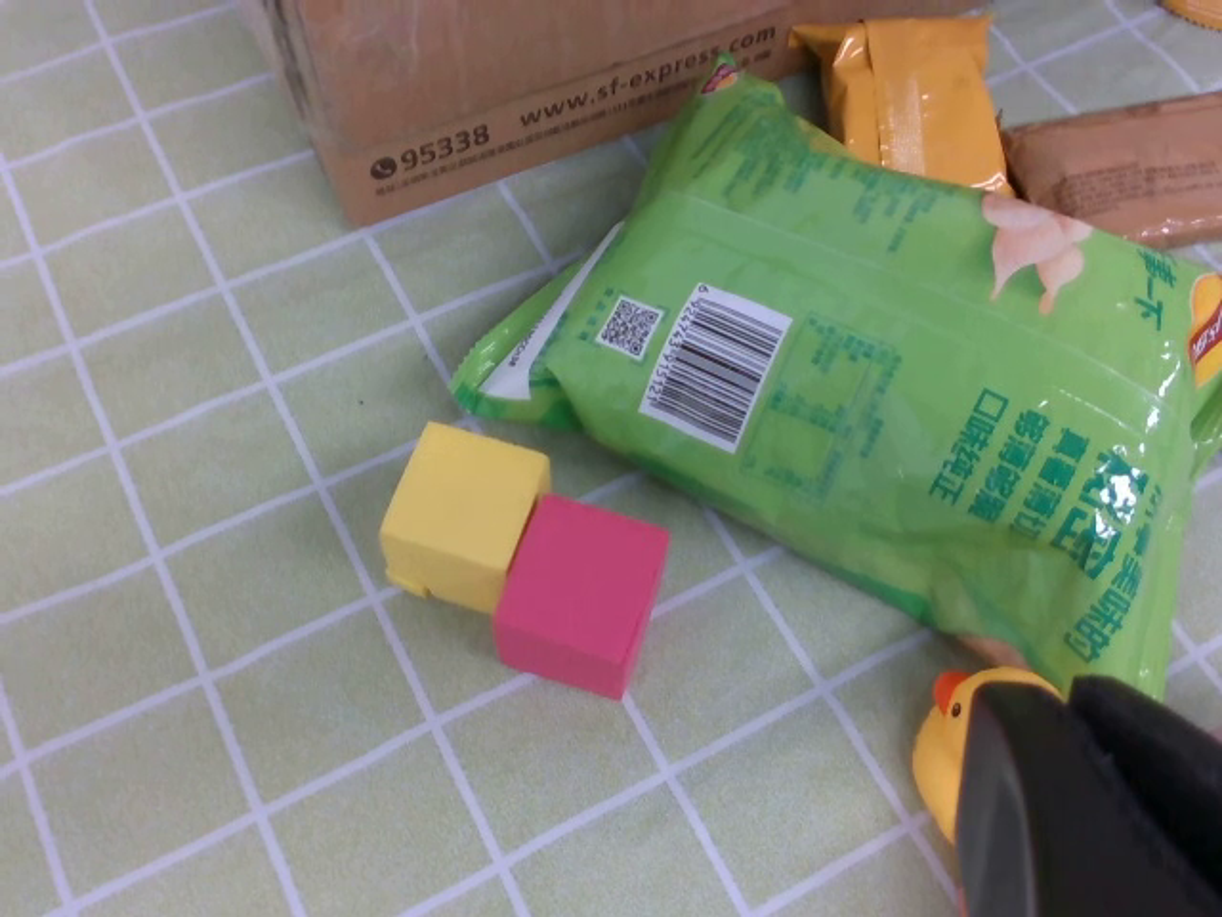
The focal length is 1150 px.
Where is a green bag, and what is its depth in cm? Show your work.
Pixel: (944, 386)
Edge pixels: (800, 553), (969, 189)
Apparent size = √((969 - 800)² + (553 - 189)²) = 401 px
Actual size ≈ 10.7 cm
Depth = focal length · actual size / apparent size = 1150 · 10.7 / 401 = 30.7 cm
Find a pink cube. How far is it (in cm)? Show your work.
Pixel: (583, 581)
Edge pixels: (552, 678), (606, 511)
Apparent size = √((606 - 552)² + (678 - 511)²) = 176 px
Actual size ≈ 4.8 cm
Depth = focal length · actual size / apparent size = 1150 · 4.8 / 176 = 31.4 cm
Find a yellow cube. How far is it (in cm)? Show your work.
Pixel: (464, 497)
Edge pixels: (397, 487), (519, 542)
Apparent size = √((519 - 397)² + (542 - 487)²) = 134 px
Actual size ≈ 3.6 cm
Depth = focal length · actual size / apparent size = 1150 · 3.6 / 134 = 30.9 cm
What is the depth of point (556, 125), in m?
0.40
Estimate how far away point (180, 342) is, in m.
0.37
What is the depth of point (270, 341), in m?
0.38
